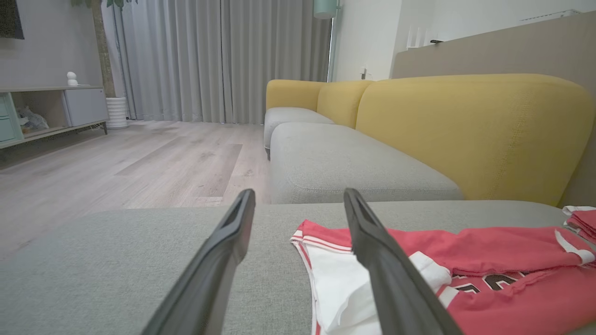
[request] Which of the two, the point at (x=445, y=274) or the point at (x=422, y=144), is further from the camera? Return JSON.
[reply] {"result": "point at (x=422, y=144)"}
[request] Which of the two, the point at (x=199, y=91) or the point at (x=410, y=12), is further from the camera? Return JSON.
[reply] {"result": "point at (x=199, y=91)"}
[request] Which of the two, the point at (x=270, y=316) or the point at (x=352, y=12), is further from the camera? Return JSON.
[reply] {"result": "point at (x=352, y=12)"}
